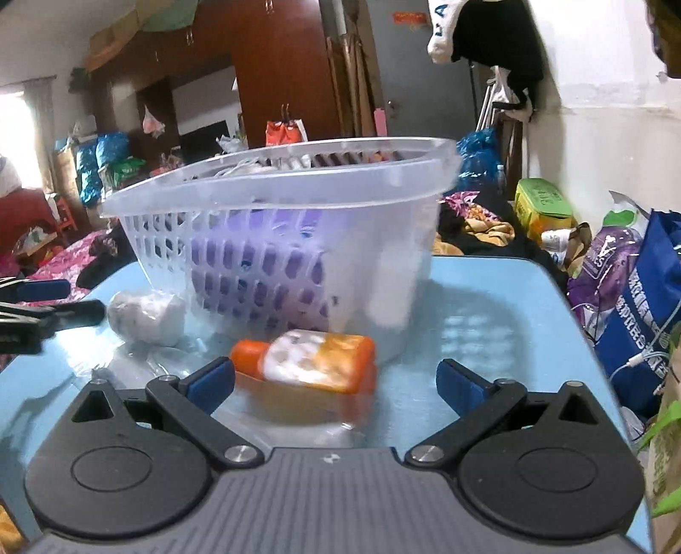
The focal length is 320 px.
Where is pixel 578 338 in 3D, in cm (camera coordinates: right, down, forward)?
(18.6, 4.1, 18.9)

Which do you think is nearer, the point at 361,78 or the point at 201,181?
the point at 201,181

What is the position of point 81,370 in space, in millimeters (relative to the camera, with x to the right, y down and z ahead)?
(-238, 80, 215)

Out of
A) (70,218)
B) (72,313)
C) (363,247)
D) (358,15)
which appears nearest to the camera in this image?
(363,247)

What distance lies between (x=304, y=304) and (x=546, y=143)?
1320 millimetres

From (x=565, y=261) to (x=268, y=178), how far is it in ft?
3.321

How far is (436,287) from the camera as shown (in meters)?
0.278

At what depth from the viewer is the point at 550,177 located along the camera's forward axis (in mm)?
1012

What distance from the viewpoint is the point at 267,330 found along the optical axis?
216 mm

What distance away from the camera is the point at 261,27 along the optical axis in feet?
5.971

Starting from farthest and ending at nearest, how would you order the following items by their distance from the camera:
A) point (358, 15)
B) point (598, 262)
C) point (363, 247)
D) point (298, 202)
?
point (358, 15)
point (598, 262)
point (363, 247)
point (298, 202)

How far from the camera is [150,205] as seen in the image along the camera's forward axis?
0.184 m

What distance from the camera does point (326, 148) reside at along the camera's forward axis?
303 millimetres

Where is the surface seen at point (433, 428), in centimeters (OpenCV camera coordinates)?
(5.2, 7.7, 15.4)

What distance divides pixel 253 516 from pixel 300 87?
2.542 metres

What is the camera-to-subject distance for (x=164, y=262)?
23.4 cm

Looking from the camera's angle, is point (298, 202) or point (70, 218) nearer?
point (298, 202)

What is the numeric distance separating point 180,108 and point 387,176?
3617mm

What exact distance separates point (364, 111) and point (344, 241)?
2.621 m

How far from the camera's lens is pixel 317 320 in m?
0.190

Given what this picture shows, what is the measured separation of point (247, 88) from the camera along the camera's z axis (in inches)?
83.54

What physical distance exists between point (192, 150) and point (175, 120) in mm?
577

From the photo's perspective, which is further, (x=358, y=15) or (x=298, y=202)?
(x=358, y=15)
